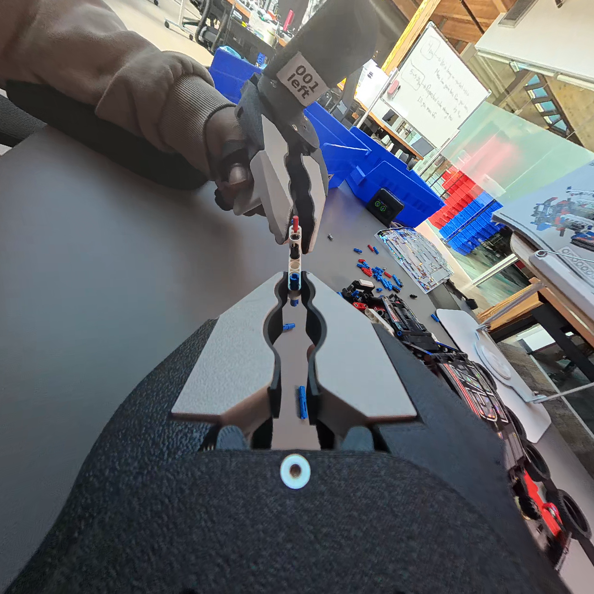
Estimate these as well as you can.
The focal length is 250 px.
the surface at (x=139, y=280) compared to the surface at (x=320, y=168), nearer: surface at (x=139, y=280)
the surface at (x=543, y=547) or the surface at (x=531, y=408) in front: surface at (x=543, y=547)
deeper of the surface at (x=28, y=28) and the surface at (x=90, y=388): surface at (x=28, y=28)
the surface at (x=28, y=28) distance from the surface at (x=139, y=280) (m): 0.236
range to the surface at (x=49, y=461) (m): 0.112
